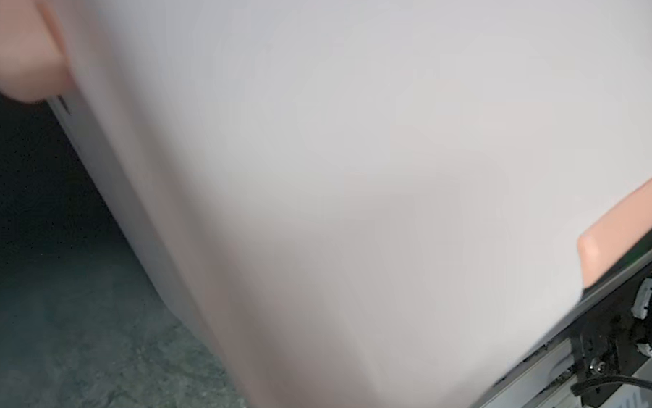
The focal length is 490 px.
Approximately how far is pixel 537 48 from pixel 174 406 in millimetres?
191

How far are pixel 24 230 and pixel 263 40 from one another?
154mm

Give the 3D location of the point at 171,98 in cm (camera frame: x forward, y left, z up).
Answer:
(7.8, 2.1, 1.3)

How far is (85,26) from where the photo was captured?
80 millimetres

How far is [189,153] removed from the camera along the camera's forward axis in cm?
7.8

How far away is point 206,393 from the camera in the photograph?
0.718ft

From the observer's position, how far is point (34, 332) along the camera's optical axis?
0.20m

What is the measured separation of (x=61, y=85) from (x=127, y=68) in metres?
0.01

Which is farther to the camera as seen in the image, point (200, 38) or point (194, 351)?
point (194, 351)

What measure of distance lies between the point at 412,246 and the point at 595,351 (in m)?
0.31

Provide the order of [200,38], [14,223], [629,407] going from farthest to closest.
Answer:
[629,407] → [14,223] → [200,38]

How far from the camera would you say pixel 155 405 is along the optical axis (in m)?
0.21

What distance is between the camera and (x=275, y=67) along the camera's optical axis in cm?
8.1

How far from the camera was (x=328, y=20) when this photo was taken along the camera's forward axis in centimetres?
8.4

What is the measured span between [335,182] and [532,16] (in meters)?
0.05

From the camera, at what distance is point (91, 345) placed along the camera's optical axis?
203 millimetres

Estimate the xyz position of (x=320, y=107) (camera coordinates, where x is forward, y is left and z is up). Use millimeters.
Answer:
(83, 0, 14)

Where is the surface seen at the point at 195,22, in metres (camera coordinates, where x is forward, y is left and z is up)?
(0.078, 0.017, 0.023)

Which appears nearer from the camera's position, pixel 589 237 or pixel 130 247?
pixel 589 237

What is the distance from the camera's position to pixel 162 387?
21.2 centimetres

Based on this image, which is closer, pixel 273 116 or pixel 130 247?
pixel 273 116

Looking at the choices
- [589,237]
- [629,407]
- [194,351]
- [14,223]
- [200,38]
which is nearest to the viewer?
[200,38]

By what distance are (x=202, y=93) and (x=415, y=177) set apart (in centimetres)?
3.6
